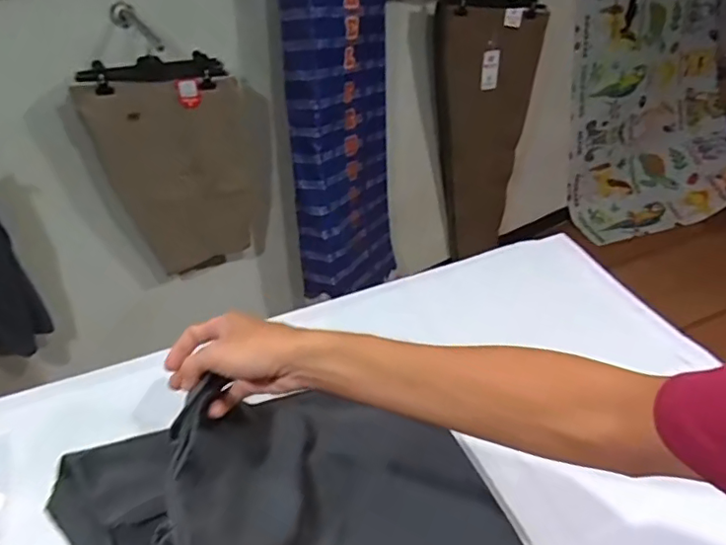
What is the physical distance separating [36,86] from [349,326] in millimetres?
1090

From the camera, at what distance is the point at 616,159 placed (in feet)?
8.036

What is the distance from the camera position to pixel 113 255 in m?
1.575

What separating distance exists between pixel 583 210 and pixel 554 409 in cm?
226.9

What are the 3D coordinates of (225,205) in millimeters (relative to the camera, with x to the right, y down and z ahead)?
(-404, -195, 1639)

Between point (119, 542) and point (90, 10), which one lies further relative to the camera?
point (90, 10)

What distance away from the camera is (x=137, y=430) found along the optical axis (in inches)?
22.74

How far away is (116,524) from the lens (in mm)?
487

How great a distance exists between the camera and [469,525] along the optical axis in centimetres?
46.3

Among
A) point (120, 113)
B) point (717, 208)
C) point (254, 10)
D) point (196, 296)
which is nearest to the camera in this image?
point (120, 113)

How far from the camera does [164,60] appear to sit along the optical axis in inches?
53.91

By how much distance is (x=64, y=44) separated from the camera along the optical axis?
131.5cm

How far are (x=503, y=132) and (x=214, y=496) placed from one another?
1.760 meters

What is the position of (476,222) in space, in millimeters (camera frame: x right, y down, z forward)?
(439, -192, 2153)

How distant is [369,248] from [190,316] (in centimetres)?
61.2

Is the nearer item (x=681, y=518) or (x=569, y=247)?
(x=681, y=518)

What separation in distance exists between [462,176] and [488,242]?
0.315 meters

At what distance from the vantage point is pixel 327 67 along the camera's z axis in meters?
1.474

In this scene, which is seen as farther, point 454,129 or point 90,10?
point 454,129

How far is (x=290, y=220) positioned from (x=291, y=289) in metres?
0.244

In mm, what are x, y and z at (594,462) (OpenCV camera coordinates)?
(169, 139, 409)

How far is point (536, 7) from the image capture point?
5.722 ft

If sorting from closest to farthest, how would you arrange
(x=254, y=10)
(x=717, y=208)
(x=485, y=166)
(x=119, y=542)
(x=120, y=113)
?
1. (x=119, y=542)
2. (x=120, y=113)
3. (x=254, y=10)
4. (x=485, y=166)
5. (x=717, y=208)
